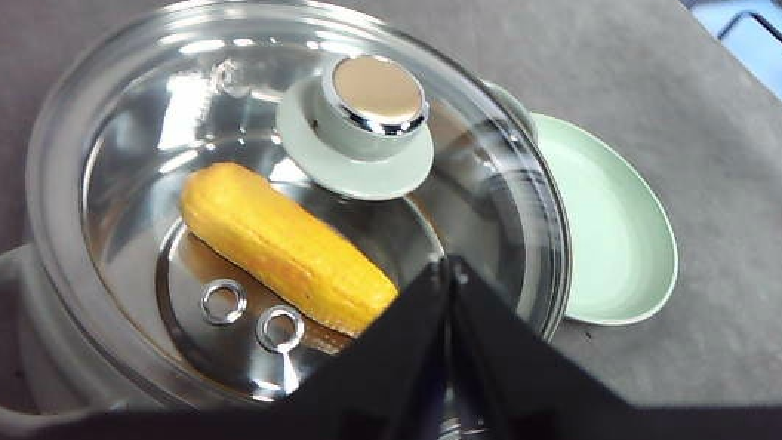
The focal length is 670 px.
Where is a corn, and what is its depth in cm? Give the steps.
Position in the image: (289, 251)
Endpoints: (259, 281), (309, 213)
Size in pixels = sqrt((309 - 259)**2 + (281 - 213)**2) = 84 px
Actual size ~ 4.2 cm
Distance from the camera = focal length * actual size / size in pixels = 670 * 4.2 / 84 = 33.5 cm
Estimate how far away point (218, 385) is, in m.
0.240
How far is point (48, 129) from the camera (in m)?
0.272
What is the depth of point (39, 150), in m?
0.265
